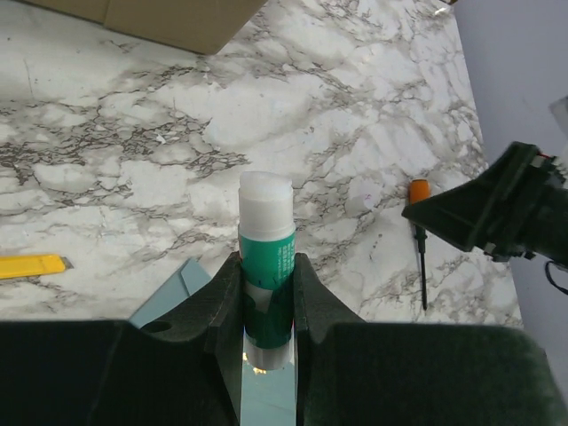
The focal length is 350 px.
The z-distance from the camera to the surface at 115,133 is twenty-nine centimetres.
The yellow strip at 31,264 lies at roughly twenty-four centimetres from the camera.
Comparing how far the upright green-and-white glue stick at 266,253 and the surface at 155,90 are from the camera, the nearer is the upright green-and-white glue stick at 266,253.
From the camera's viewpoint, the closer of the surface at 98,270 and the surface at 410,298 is the surface at 98,270.
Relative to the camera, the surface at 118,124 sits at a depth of twenty-nine centimetres.
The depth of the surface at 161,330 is three centimetres.
